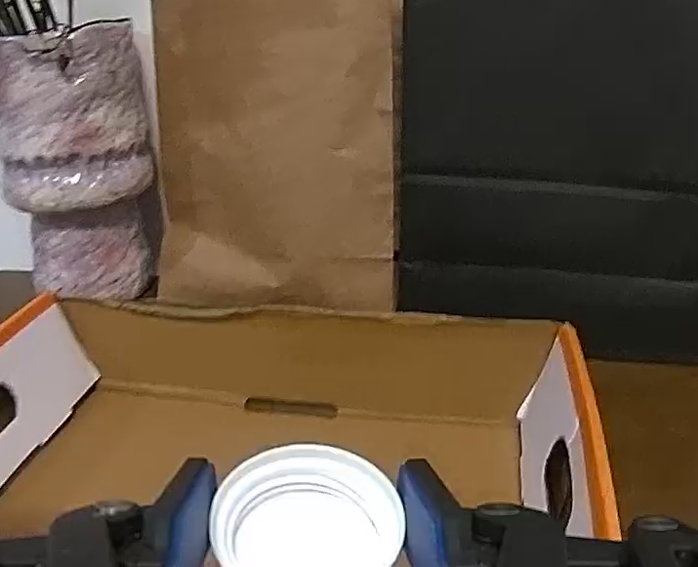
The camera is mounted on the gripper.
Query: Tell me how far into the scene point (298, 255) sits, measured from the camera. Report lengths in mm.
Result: approximately 567 millimetres
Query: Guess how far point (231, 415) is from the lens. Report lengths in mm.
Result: approximately 445 millimetres
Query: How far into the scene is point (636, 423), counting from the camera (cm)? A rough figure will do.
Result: approximately 43 centimetres
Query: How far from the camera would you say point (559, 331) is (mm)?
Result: approximately 398 millimetres
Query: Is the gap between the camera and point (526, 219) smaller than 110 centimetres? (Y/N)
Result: Y
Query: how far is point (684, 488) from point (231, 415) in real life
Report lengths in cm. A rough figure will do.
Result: approximately 28 centimetres
